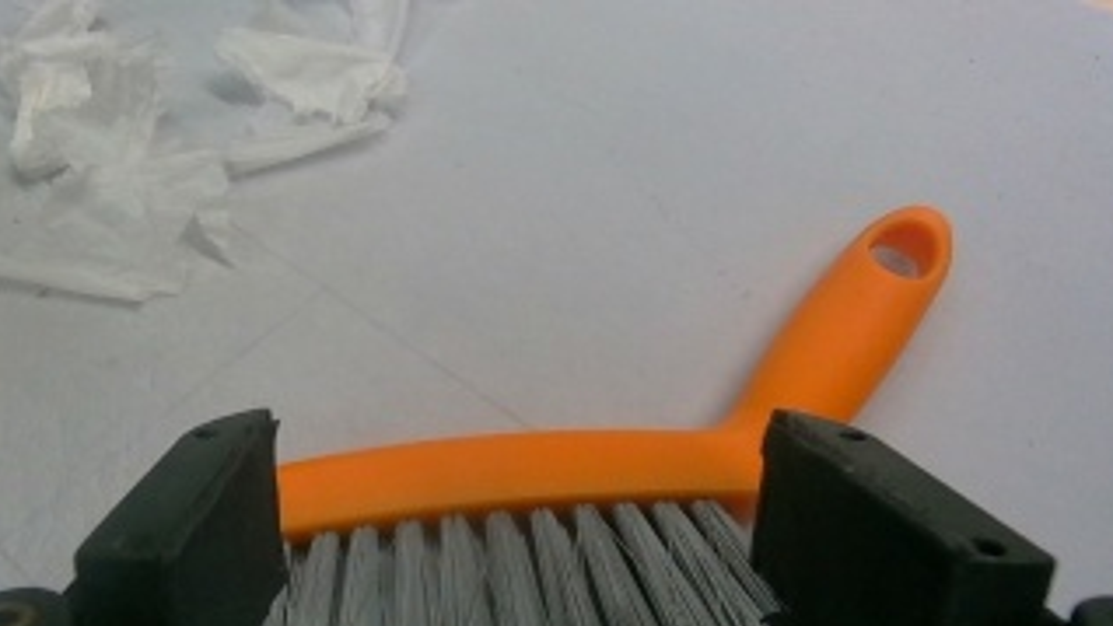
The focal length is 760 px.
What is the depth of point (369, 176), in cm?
21.1
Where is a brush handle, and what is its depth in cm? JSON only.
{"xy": [841, 340], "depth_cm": 17.5}
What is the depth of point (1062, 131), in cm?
24.5
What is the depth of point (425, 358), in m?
0.178
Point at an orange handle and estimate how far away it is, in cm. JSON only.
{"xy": [428, 480], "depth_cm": 13.8}
